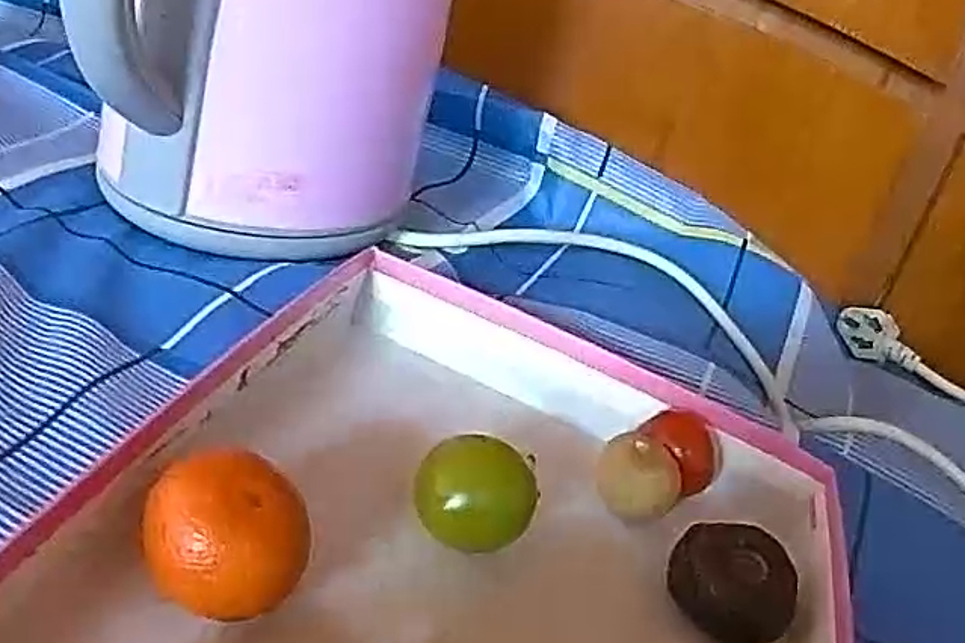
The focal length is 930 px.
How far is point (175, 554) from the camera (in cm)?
19.3
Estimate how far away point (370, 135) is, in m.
0.351
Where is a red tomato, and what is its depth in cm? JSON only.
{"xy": [684, 449], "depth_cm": 29.3}
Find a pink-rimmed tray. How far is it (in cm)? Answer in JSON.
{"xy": [12, 569], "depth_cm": 17.6}
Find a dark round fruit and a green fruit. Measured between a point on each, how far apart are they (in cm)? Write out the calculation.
Dark round fruit: at (733, 584), depth ≈ 24.7 cm
Green fruit: at (476, 494), depth ≈ 23.9 cm
Offset across the image ≈ 8.0 cm
Depth offset = 24.7 − 23.9 = 0.8 cm
Straight-line distance = √(offset across the image² + depth offset²) = √(8.0² + 0.8²) = 8.0 cm
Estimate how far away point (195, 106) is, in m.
0.322
